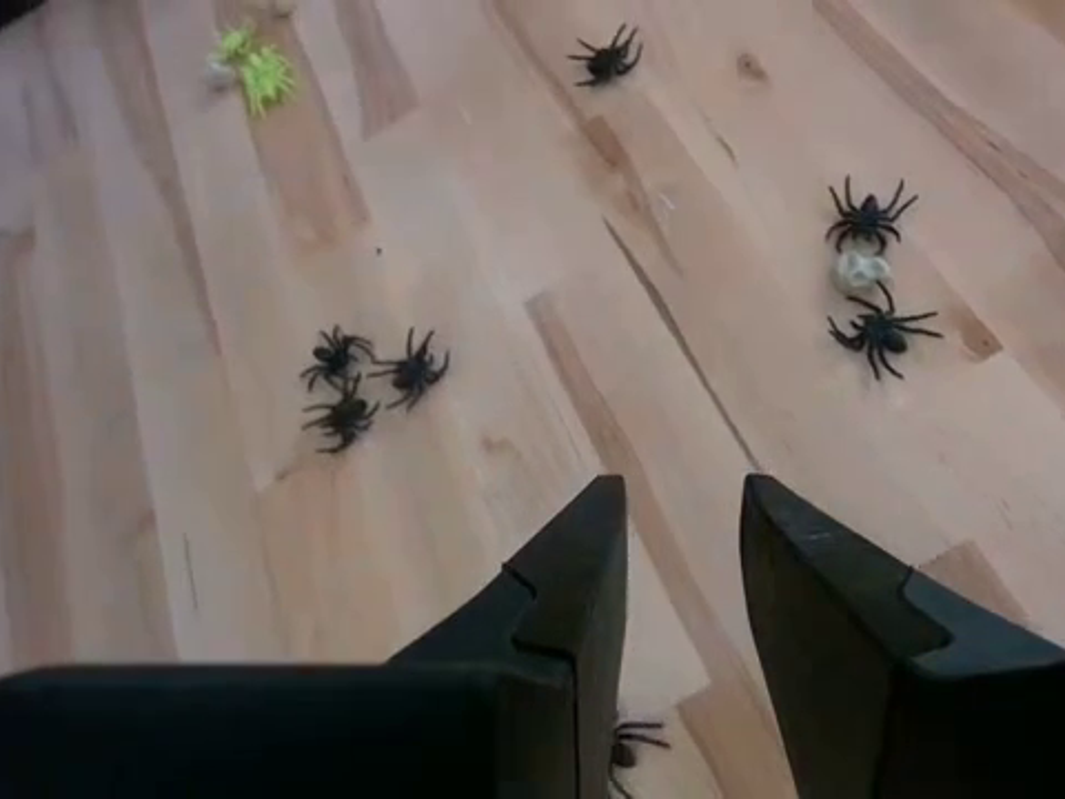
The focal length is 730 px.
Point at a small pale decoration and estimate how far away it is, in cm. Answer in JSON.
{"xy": [859, 267], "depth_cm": 24.6}
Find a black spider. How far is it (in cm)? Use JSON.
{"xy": [606, 63], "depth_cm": 31.5}
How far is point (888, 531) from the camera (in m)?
0.217
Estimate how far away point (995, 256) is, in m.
0.238
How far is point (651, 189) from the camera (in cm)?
28.6
